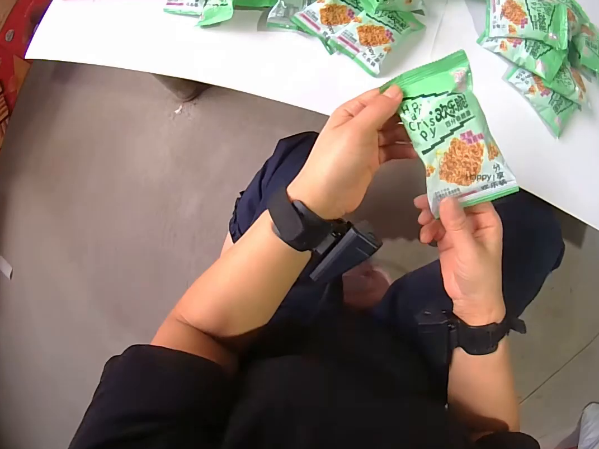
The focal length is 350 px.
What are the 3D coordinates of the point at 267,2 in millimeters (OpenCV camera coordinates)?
(-62, -341, 451)

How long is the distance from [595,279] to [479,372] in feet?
3.244

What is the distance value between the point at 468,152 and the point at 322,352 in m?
0.260

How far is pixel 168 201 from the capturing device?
2.953 feet

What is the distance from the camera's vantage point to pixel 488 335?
28.9 centimetres

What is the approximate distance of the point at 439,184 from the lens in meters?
0.277

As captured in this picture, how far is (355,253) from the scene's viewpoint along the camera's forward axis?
0.291m

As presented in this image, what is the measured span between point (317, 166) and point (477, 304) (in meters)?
0.199

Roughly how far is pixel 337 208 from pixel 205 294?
0.470 ft

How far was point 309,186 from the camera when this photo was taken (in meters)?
0.277

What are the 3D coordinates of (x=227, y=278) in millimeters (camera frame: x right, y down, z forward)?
(-66, 48, 302)

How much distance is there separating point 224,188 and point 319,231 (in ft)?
2.106

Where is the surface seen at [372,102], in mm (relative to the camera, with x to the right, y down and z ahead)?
(58, -102, 270)

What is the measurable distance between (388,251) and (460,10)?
1.934 feet

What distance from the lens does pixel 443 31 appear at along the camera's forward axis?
42.9 centimetres

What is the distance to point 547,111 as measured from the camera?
0.401 metres

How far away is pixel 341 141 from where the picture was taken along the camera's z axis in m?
0.263

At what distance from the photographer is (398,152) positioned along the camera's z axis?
31.8cm
